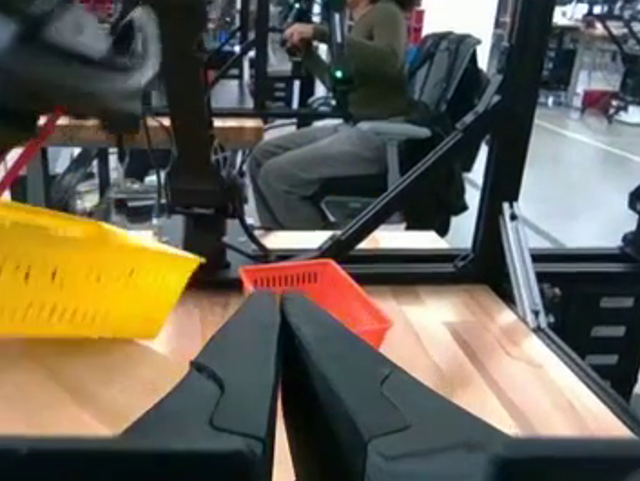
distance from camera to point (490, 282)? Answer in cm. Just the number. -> 80.3
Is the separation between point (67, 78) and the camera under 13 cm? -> No
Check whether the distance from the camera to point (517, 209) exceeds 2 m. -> No
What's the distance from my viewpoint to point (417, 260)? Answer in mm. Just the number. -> 821
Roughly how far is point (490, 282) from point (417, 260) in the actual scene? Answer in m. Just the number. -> 0.094
